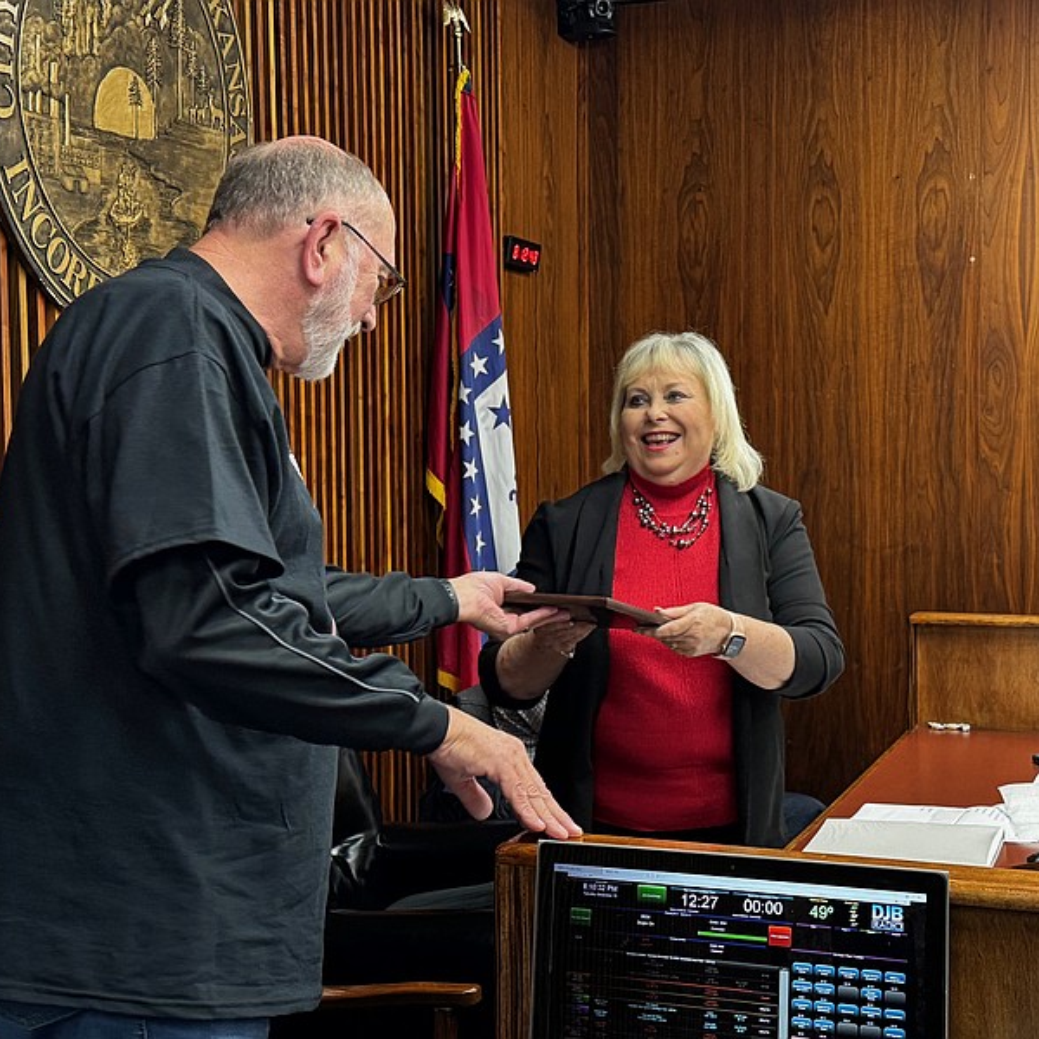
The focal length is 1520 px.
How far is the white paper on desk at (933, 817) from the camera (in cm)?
297.7
